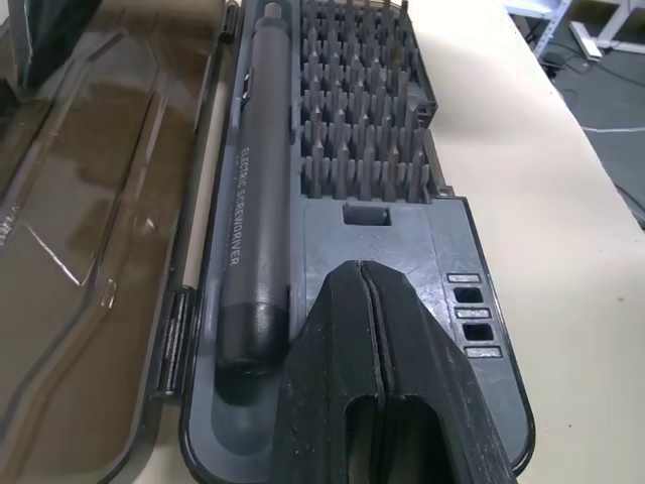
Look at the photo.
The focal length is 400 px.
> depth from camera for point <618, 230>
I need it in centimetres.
15.3
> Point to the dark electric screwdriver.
<257, 202>
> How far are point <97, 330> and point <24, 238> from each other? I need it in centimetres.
3.8
